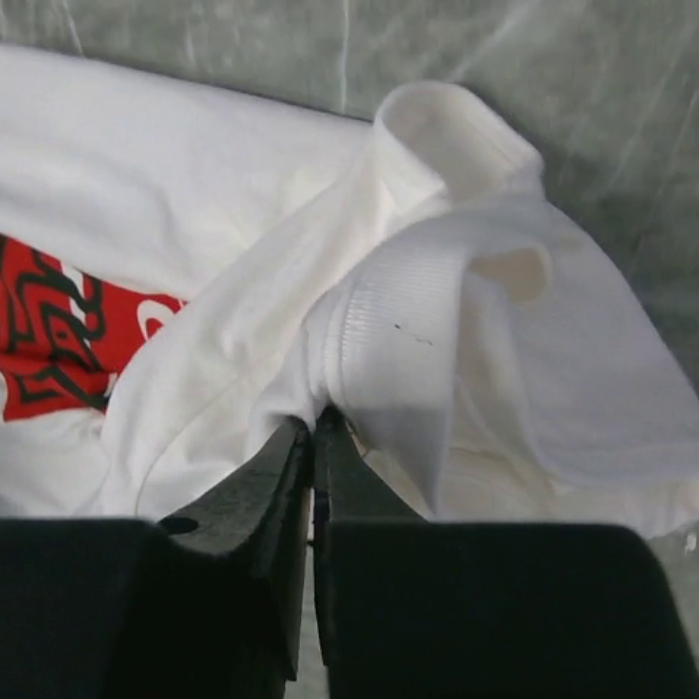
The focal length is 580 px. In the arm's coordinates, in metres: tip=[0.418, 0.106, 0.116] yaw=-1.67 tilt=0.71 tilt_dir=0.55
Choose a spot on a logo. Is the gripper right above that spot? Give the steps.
Logo: at (72, 328)
Spot straight below the gripper: (441, 320)
Offset right in the picture ≈ -0.221 m
Offset up in the picture ≈ -0.032 m
Picture right, in the arm's axes = (cos(yaw), sin(yaw)) = (cos(-1.67), sin(-1.67)) = (-0.099, -0.995)
Picture up, in the arm's axes = (-sin(yaw), cos(yaw)) = (0.995, -0.099)
Move = offset right · picture right + offset up · picture up = -0.221 · (-0.099, -0.995) + (-0.032) · (0.995, -0.099) = (-0.010, 0.223) m
Goal = tip + move = (0.418, 0.106) + (-0.010, 0.223) = (0.408, 0.329) m
Length of the move = √((-0.010)² + 0.223²) = 0.223 m
Lined up (within 0.02 m)? 0.223 ≥ 0.02, so no
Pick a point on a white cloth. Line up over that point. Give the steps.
White cloth: at (388, 271)
Spot straight below the gripper: (441, 320)
Offset right in the picture ≈ 0.014 m, after correcting for the viewing angle (in raw pixels, the point is left of the landing spot)
Offset up in the picture ≈ 0.038 m
Picture right, in the arm's axes = (cos(yaw), sin(yaw)) = (cos(-1.67), sin(-1.67)) = (-0.099, -0.995)
Picture up, in the arm's axes = (-sin(yaw), cos(yaw)) = (0.995, -0.099)
Move = offset right · picture right + offset up · picture up = 0.014 · (-0.099, -0.995) + 0.038 · (0.995, -0.099) = (0.036, -0.018) m
Goal = tip + move = (0.418, 0.106) + (0.036, -0.018) = (0.454, 0.088) m
Length of the move = √(0.036² + (-0.018)²) = 0.040 m
Lined up before moving (within 0.02 m)? 0.040 ≥ 0.02, so no
